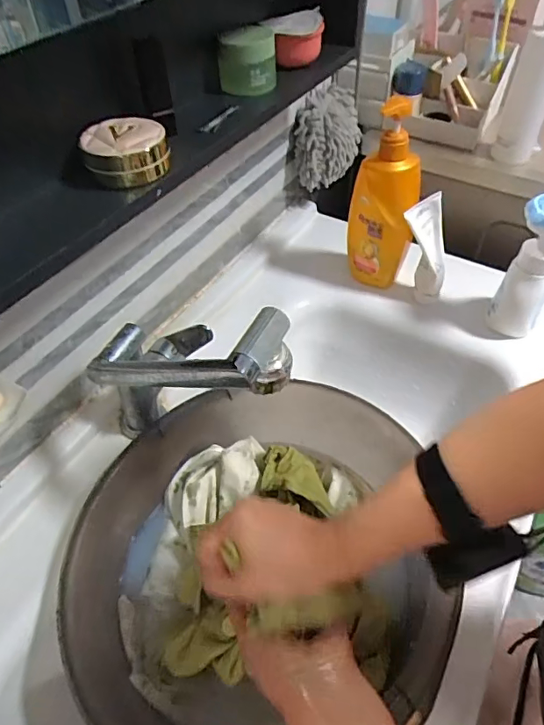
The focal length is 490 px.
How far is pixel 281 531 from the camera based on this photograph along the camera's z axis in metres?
0.362

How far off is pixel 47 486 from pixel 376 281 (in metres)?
0.527

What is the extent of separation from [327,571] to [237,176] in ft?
1.791

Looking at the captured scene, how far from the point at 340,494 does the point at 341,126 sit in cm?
56.3

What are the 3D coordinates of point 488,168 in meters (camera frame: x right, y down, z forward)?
(0.344, -0.308, 0.781)

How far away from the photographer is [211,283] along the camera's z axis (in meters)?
0.752

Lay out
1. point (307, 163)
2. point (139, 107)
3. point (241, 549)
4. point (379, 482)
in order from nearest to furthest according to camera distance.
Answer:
point (241, 549), point (139, 107), point (379, 482), point (307, 163)

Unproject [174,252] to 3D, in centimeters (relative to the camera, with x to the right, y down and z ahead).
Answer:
(-12.7, -14.3, 64.3)

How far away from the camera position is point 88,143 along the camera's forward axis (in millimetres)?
413

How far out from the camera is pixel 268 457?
0.573m

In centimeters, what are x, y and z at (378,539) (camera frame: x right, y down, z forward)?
(7.7, 12.8, 35.6)

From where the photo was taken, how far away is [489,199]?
2.604 feet

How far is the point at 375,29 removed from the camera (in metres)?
0.756

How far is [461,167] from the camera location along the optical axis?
2.586 feet

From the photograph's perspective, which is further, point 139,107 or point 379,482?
point 379,482

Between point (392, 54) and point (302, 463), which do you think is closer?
point (302, 463)

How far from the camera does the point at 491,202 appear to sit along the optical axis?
0.794 meters

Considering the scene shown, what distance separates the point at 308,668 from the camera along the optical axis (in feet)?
1.066

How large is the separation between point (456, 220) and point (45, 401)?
679 mm

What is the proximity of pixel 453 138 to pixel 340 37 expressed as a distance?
0.279m

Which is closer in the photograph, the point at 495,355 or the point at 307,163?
the point at 495,355

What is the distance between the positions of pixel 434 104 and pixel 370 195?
295mm

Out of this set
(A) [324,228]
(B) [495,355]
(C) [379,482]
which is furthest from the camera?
(A) [324,228]
